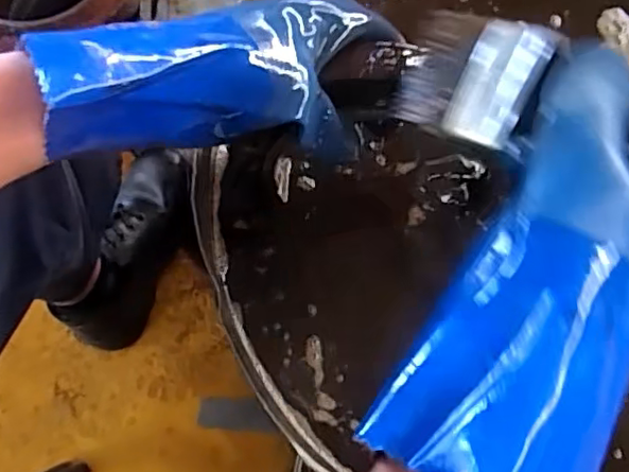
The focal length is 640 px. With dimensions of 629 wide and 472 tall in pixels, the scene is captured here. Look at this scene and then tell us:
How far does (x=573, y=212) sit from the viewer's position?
0.254 m

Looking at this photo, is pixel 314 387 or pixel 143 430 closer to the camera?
pixel 314 387

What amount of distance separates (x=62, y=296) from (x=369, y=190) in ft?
1.218

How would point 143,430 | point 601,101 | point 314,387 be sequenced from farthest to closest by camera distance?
1. point 143,430
2. point 314,387
3. point 601,101

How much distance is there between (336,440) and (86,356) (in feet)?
1.585

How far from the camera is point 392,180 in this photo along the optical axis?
0.504 meters

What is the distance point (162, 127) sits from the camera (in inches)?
14.56

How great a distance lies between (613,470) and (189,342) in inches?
20.91

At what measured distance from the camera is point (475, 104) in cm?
32.3

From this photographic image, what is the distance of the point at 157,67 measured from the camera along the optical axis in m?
0.319

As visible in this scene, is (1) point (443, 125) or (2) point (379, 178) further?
(2) point (379, 178)

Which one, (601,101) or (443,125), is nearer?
(601,101)

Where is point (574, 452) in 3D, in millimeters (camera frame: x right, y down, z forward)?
(96, 79, 229)

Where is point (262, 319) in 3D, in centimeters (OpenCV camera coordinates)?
(-3.8, 6.2, 48.2)

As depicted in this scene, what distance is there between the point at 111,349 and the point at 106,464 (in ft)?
0.443

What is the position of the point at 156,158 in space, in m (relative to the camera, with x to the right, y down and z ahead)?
(-0.193, -0.096, 0.806)

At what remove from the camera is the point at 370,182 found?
0.505 meters

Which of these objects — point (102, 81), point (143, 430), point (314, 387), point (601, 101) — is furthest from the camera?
point (143, 430)

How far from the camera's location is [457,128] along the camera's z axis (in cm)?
32.6

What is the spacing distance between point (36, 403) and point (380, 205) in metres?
0.549

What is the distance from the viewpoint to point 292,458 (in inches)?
30.86

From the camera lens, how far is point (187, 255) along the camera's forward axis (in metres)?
0.847

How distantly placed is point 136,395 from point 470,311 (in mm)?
647
